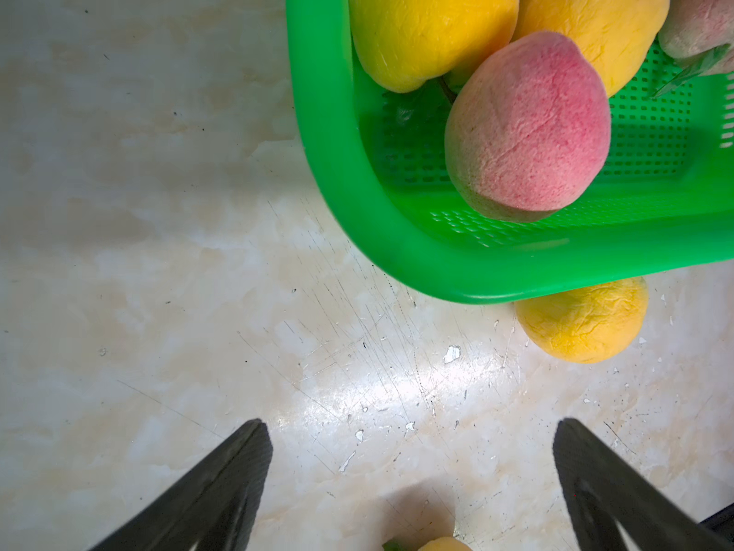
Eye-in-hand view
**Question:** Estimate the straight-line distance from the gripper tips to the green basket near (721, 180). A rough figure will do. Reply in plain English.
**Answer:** Straight-line range from the fingertips to the green basket near (721, 180): 0.33 m.

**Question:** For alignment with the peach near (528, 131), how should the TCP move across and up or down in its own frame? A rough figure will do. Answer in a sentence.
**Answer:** To center the peach near (528, 131) on the tool axis, the gripper moves 0.05 m to the right and 0.08 m up.

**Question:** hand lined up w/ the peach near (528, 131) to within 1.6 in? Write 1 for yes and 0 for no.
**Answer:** 0

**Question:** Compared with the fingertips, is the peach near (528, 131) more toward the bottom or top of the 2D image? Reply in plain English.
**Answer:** The peach near (528, 131) is nearer the top of the 2D image than the fingertips.

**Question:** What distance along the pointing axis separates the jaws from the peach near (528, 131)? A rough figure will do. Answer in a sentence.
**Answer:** The along-axis distance from the fingertips to the peach near (528, 131) works out to 0.06 m.

